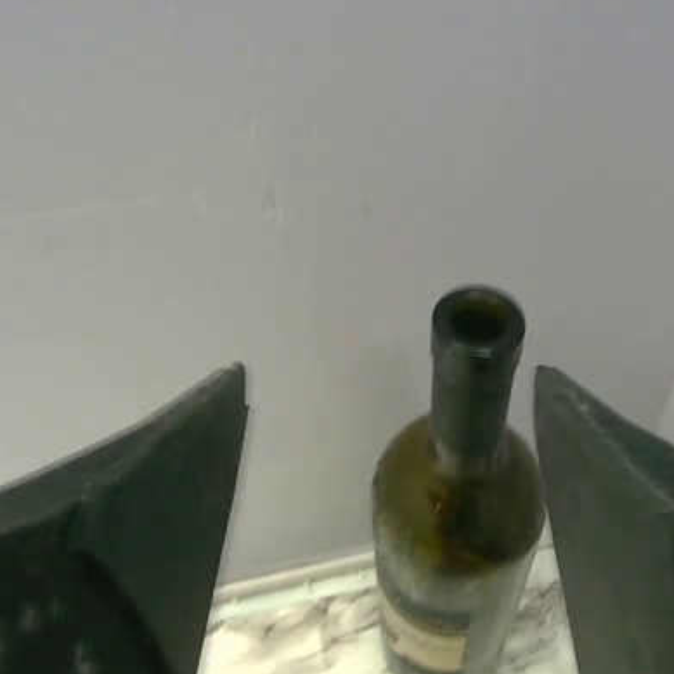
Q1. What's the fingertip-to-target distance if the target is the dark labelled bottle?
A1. 127 millimeters

